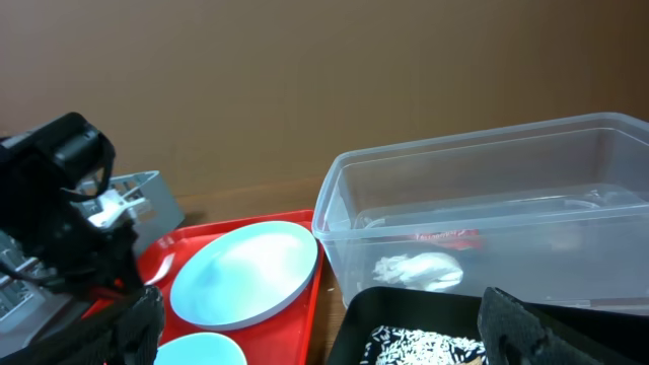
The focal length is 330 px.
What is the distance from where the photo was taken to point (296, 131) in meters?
0.619

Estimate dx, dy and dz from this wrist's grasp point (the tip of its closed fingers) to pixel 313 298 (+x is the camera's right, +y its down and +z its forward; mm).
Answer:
(-7, 83, 236)

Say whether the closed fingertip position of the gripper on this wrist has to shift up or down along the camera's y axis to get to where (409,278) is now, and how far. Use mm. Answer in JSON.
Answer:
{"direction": "down", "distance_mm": 49}

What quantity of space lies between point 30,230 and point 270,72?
1.351 ft

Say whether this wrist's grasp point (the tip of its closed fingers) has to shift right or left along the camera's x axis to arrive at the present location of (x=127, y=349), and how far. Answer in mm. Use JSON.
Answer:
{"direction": "left", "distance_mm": 47}

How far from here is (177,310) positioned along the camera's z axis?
0.365m

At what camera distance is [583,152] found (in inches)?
14.39

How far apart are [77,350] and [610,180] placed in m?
0.482

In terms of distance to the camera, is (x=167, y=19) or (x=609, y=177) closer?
(x=609, y=177)

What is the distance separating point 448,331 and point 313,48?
0.458 m

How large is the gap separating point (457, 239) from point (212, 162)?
1.801ft

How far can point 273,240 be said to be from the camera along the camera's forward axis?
46.3cm

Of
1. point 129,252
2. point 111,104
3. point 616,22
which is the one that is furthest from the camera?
point 111,104

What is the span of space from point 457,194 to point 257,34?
408 millimetres

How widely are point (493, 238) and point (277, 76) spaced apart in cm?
45.3

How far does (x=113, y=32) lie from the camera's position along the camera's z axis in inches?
23.36

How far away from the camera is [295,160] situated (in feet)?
2.124

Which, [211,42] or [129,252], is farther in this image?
[211,42]

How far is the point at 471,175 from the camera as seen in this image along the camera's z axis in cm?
41.0

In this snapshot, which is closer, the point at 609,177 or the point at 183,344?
the point at 183,344

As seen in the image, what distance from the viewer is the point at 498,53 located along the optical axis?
1.654 ft

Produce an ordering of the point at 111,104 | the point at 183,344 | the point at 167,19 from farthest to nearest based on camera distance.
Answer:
the point at 111,104
the point at 167,19
the point at 183,344

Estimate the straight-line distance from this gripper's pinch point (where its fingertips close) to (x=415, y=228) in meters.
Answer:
0.177

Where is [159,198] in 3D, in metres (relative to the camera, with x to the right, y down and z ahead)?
(-0.282, 0.029, 0.571)

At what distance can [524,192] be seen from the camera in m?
0.408

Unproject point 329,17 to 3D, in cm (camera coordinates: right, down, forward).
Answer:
(1.2, -26.1, 52.2)

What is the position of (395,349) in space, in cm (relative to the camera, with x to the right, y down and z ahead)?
(6.3, 14.1, 27.5)
